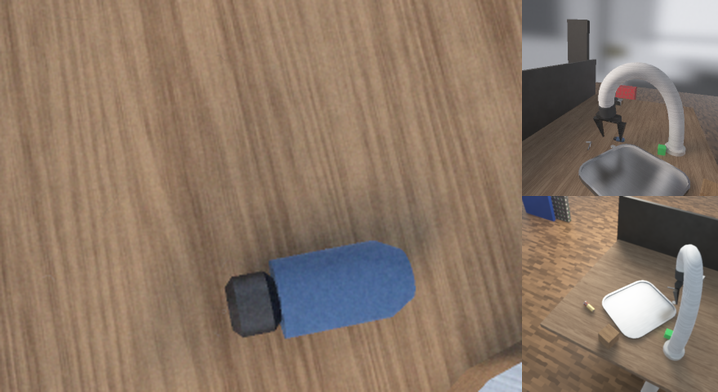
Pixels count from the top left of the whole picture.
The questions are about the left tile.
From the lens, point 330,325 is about 15.7 centimetres away.
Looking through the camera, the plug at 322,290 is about 15.3 centimetres away.
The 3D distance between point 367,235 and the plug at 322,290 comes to 3.2 centimetres.
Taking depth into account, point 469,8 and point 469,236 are 7.5 centimetres apart.
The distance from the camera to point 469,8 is 18.8 centimetres.
